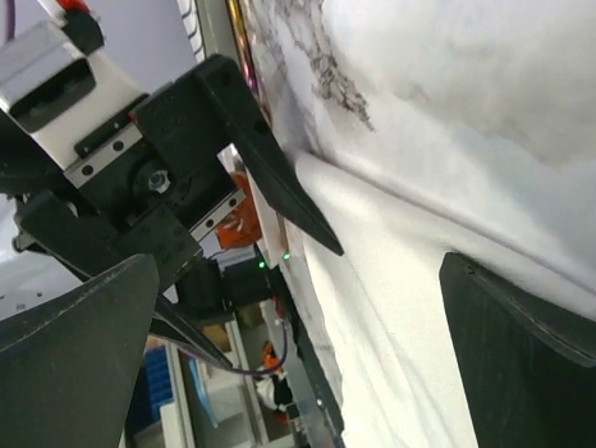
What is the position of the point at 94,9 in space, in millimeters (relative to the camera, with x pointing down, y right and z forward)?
(-291, -277, 674)

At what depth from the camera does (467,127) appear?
0.404 feet

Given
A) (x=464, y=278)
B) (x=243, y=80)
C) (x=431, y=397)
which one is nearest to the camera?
(x=464, y=278)

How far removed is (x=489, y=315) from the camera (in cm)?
10.8

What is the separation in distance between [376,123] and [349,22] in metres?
0.037

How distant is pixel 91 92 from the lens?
25.8 centimetres

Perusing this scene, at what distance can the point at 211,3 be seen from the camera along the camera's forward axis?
40.3 centimetres

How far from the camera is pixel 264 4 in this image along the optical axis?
296 mm

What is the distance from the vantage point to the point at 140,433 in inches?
99.19

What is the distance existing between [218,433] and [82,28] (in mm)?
2559

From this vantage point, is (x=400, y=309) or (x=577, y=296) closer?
(x=577, y=296)

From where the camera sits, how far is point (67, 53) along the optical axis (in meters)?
0.221

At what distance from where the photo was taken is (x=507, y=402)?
0.100m

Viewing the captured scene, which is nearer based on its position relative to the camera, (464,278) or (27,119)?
(464,278)

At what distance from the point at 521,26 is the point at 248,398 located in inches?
97.63

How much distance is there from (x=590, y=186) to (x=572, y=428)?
4.3 cm

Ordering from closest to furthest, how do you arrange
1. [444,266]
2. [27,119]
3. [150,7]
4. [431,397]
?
1. [444,266]
2. [431,397]
3. [27,119]
4. [150,7]

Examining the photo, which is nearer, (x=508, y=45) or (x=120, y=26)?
(x=508, y=45)

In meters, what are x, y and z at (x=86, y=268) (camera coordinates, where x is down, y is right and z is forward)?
(0.021, -0.104, 0.252)

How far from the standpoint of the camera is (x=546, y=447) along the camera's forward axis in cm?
8.3

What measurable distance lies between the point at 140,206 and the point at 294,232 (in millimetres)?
170

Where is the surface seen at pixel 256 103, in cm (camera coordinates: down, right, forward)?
(-6.8, -2.3, 27.8)

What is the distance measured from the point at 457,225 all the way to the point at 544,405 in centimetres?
6.6
